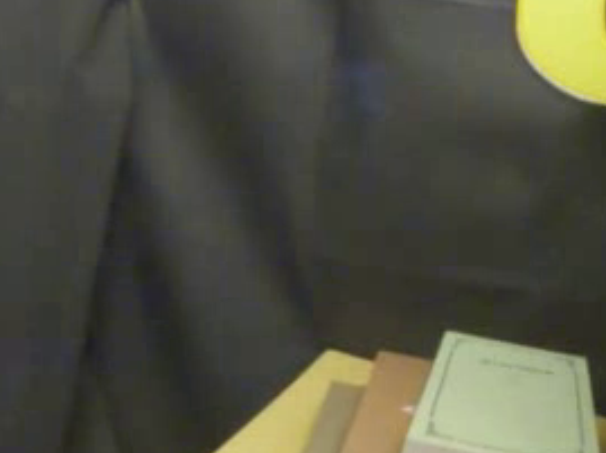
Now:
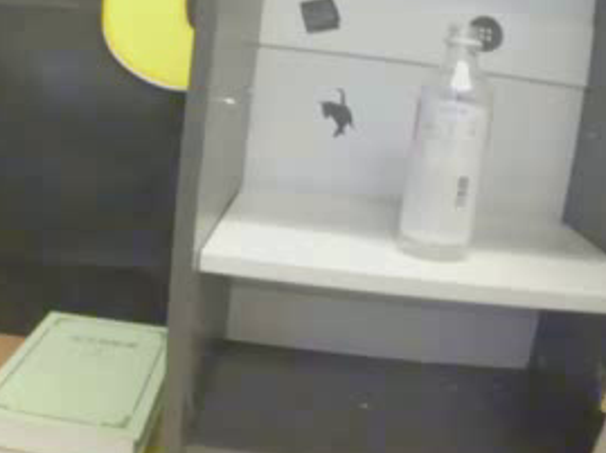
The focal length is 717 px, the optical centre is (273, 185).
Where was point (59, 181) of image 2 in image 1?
[458, 189]
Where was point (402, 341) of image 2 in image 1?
out of view
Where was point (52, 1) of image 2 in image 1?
out of view
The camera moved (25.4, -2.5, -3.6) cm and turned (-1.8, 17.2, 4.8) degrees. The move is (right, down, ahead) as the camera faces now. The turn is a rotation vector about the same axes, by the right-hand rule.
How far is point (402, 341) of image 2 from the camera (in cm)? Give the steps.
Same point in image 1: out of view, so can't triangulate
Depth ≈ 80.6 cm
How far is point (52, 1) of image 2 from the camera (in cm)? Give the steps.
Same point in image 1: out of view, so can't triangulate
Depth ≈ 93.3 cm
